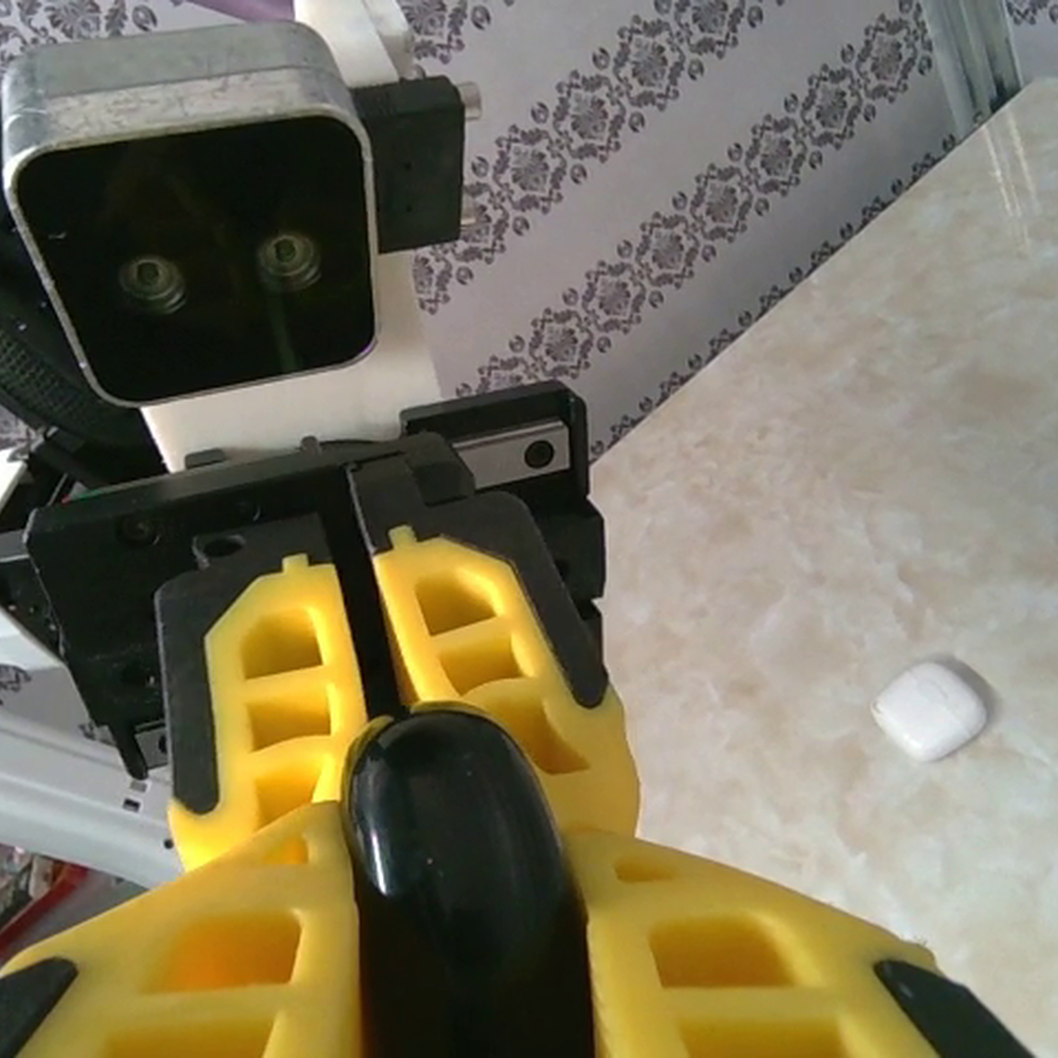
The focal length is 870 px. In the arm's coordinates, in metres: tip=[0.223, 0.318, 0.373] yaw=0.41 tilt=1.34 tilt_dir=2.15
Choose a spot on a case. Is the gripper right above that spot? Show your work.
Case: pixel (931, 708)
Going straight down, the gripper lands at: (482, 865)
Offset right in the image ≈ 0.035 m
Offset up in the image ≈ 0.214 m
Image right, in the arm's axes = (cos(yaw), sin(yaw)) = (cos(0.41), sin(0.41)) = (0.917, 0.399)
Image up, in the arm's axes = (-sin(yaw), cos(yaw)) = (-0.399, 0.917)
Move = offset right * image right + offset up * image up = 0.035 * (0.917, 0.399) + 0.214 * (-0.399, 0.917) = (-0.053, 0.210) m
Target = tip + move = (0.223, 0.318) + (-0.053, 0.210) = (0.170, 0.528) m
Length of the move = sqrt((-0.053)^2 + 0.210^2) = 0.217 m
Lined up (within 0.02 m)? 0.217 >= 0.02, so no
